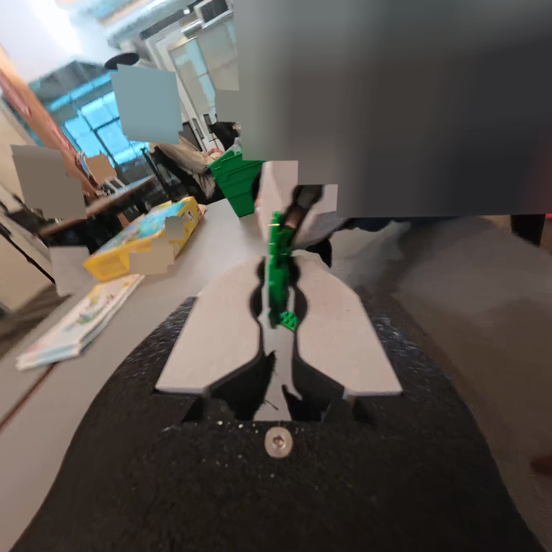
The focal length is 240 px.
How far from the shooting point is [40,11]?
3100 millimetres

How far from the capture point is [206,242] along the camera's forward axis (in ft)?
1.733

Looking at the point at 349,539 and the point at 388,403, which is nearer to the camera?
the point at 349,539

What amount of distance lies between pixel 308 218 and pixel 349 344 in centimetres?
7.5

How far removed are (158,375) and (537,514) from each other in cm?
16.9

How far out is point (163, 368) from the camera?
6.8cm

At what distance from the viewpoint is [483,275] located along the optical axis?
21.1 cm

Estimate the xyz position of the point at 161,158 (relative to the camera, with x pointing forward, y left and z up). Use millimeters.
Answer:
(1894, 904, 935)

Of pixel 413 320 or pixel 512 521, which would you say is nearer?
pixel 512 521

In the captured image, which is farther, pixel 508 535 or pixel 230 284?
pixel 230 284

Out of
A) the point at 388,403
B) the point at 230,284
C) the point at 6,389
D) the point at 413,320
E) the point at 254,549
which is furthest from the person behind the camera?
the point at 6,389

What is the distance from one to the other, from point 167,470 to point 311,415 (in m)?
0.146

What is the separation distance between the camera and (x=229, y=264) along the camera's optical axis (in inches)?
15.87

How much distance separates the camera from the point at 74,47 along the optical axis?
3.411 m

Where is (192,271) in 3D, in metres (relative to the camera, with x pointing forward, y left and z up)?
(0.432, 0.150, 0.009)

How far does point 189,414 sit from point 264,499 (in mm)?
26

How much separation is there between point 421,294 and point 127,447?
0.767 feet

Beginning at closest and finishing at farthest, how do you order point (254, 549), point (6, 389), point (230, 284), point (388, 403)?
point (254, 549) < point (388, 403) < point (230, 284) < point (6, 389)

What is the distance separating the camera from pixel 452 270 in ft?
0.746

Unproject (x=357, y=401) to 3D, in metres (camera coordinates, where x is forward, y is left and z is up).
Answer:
(0.062, -0.021, -0.032)

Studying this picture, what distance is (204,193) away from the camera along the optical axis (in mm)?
2067

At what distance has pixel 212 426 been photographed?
0.052m
